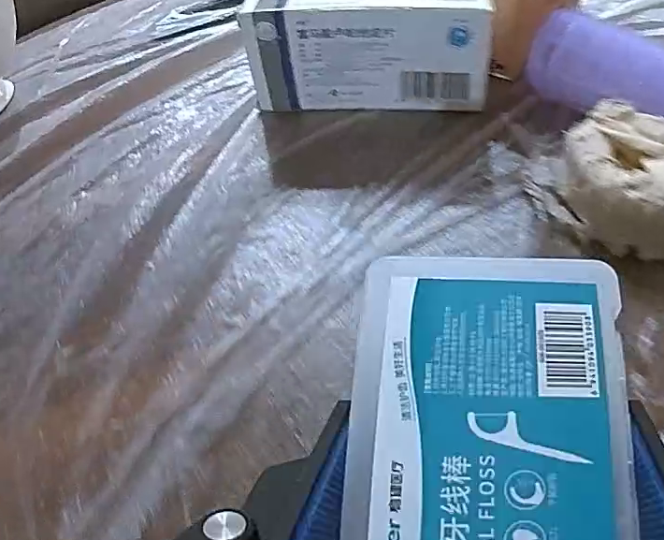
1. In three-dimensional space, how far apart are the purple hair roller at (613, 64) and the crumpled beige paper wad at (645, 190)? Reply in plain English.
Approximately 0.061 m.
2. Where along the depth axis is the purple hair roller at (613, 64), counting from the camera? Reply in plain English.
Maybe 0.180 m.
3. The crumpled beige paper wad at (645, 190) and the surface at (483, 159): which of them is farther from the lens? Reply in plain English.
The farther one is the surface at (483, 159).
